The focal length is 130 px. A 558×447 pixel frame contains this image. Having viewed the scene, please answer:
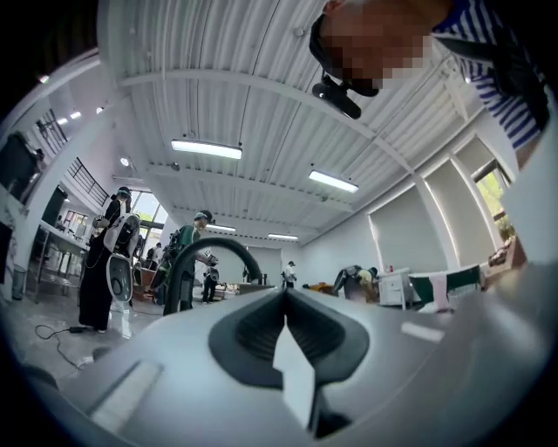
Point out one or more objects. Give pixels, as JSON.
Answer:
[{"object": "curved black faucet", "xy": [182, 269]}]

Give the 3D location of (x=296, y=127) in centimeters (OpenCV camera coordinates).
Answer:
(24.5, -148.2, 178.2)

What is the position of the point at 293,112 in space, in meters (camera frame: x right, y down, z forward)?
(0.190, -1.602, 1.568)

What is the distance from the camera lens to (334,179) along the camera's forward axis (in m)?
2.307

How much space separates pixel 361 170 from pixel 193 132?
10.809ft

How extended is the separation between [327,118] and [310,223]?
3.351m

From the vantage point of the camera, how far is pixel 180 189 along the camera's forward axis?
284.8 cm

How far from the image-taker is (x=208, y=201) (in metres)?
3.349

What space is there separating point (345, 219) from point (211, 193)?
3.992m

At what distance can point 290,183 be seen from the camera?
2893 mm

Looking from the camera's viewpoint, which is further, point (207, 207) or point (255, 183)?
point (207, 207)

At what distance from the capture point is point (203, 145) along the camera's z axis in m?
1.645

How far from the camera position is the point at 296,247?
5685 mm

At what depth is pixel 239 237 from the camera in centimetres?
471.4

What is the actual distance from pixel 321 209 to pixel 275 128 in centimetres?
260.2

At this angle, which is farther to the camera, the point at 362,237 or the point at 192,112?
the point at 362,237

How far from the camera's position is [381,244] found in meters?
2.914
